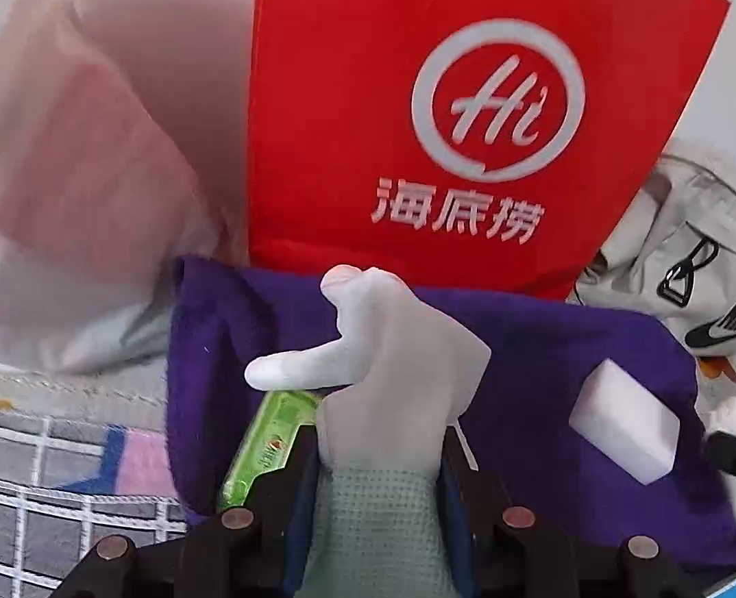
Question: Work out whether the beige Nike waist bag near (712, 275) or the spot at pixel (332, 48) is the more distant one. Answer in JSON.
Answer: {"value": "beige Nike waist bag near (712, 275)"}

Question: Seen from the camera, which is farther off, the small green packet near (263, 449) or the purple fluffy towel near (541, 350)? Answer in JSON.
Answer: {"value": "purple fluffy towel"}

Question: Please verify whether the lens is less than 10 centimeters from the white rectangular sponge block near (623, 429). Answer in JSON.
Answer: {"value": false}

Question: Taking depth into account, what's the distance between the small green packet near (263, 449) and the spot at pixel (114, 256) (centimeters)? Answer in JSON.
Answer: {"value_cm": 11.0}

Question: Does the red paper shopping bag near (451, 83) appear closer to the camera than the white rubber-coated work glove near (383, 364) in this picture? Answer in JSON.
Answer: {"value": false}

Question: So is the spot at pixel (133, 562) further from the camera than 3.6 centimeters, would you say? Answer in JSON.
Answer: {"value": true}

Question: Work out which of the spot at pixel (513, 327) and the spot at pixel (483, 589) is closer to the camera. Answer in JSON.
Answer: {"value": "spot at pixel (483, 589)"}

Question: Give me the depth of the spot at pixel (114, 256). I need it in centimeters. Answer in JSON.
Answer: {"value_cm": 16.1}

